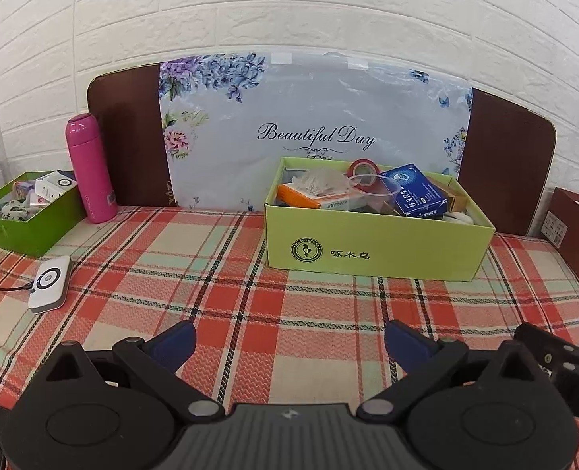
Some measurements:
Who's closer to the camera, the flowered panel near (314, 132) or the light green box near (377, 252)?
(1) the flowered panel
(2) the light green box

2

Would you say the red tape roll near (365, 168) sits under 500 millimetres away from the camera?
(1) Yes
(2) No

1

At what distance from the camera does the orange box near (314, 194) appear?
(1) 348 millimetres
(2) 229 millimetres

1

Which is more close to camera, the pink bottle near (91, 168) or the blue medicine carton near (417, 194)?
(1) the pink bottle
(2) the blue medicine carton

2

